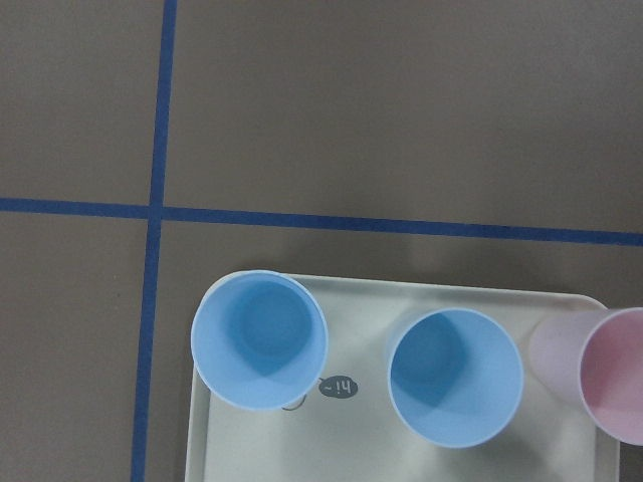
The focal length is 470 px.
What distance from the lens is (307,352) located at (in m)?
0.313

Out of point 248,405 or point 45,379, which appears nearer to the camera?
point 248,405

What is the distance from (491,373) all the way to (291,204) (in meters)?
0.180

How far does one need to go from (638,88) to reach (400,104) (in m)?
0.189

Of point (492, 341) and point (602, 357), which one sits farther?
point (602, 357)

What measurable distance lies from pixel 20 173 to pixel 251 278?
20.8 centimetres

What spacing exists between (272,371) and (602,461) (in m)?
0.250

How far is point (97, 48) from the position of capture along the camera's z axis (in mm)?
356

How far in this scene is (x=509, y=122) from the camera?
0.360 m

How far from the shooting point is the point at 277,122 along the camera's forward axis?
0.356 meters

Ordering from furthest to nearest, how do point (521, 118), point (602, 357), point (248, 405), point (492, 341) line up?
point (521, 118), point (602, 357), point (492, 341), point (248, 405)

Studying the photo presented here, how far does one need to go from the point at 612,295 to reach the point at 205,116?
0.337 metres

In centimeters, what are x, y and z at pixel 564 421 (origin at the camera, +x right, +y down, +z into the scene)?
(17.7, 13.0, 34.1)

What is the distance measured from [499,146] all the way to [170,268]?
0.266 meters

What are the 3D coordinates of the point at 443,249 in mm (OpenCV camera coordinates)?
(92, 4, 352)

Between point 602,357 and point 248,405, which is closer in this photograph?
point 248,405

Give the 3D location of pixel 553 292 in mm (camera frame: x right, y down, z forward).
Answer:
(174, 37, 352)

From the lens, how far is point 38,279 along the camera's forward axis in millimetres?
343

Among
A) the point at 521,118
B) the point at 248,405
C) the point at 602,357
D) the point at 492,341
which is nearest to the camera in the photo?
the point at 248,405

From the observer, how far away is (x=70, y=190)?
13.71 inches

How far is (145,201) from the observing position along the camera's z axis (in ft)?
1.146

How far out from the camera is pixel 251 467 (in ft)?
1.104

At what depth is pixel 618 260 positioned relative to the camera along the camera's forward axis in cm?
35.5
